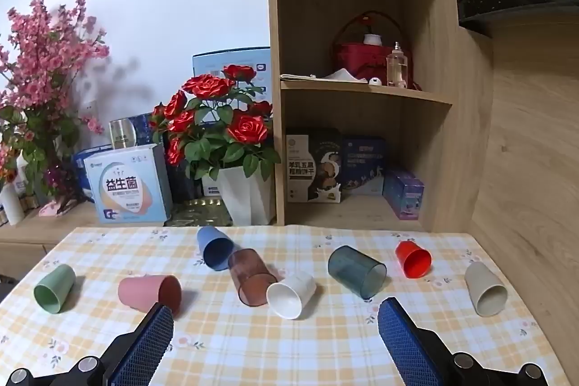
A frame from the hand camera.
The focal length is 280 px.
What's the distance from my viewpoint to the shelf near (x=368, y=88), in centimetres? 51.0 centimetres.
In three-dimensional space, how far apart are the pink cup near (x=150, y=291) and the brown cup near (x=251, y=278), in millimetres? 166 millimetres.
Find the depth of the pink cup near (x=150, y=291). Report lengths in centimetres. 40.8 centimetres.
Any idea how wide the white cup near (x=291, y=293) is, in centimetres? 5.9 centimetres.
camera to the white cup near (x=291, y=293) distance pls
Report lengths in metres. 0.438 metres.
